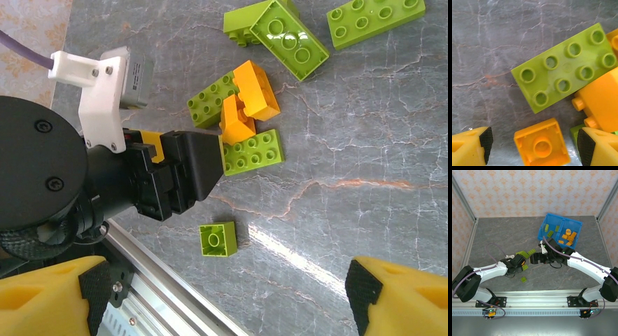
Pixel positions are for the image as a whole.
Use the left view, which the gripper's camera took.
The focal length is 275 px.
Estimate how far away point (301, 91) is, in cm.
24.9
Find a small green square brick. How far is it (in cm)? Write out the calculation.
Location: (218, 239)
Edges: (199, 241), (236, 238)
Size in pixels = sqrt((236 - 199)**2 + (241 - 238)**2) = 37 px
True size ~ 3.8 cm
Depth = focal length * true size / size in pixels = 275 * 3.8 / 37 = 28.2 cm
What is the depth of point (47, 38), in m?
0.54
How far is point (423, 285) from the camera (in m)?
0.07
